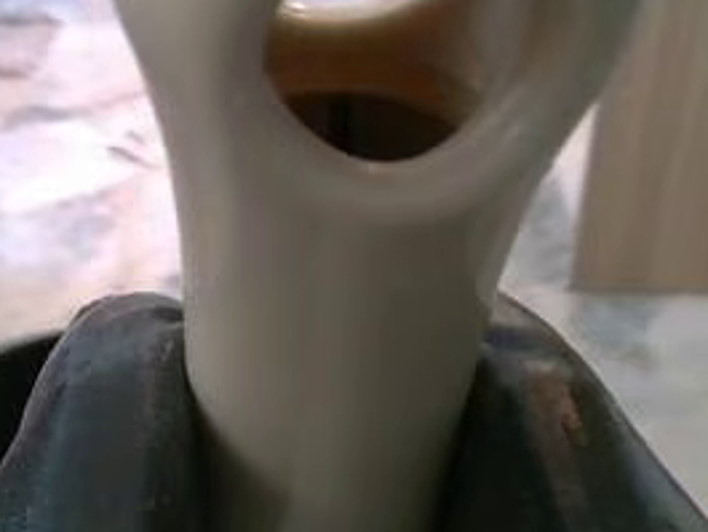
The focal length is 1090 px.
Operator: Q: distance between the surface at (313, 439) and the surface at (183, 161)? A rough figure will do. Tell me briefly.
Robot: The 3D distance between the surface at (313, 439) and the surface at (183, 161) comes to 2cm.
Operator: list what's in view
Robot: glossy off-white object with an opening, two dark gripper fingers, pale mottled surface, light brown panel
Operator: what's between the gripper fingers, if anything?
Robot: a smooth off-white object with a rounded opening
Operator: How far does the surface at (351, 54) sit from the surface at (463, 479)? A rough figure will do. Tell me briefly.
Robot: The distance from the surface at (463, 479) to the surface at (351, 54) is 3cm.
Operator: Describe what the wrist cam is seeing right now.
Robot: A smooth, glossy off-white object with a rounded opening near the top fills the middle of the view, very close to the camera. Dark gripper fingers sit on either side of its lower part. Behind it there's a blurry, pale mottled surface and a light brown panel on the right.
